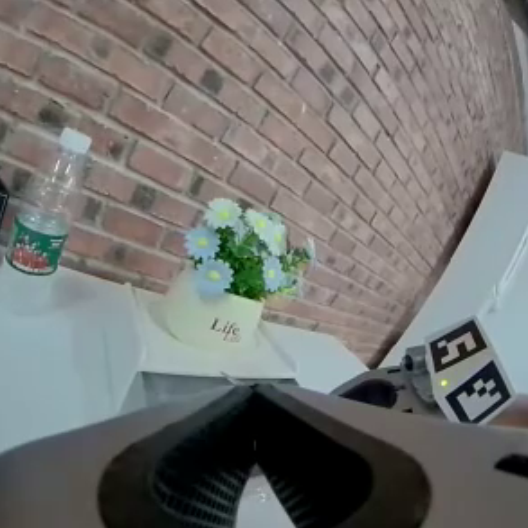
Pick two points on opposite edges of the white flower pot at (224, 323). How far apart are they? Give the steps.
True size ≈ 12.1 cm
Edge pixels: (167, 297), (254, 336)
Apparent size = sqrt((254 - 167)^2 + (336 - 297)^2) = 95 px
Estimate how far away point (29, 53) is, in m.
0.283
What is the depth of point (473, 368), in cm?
17.2
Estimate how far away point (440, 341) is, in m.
0.229
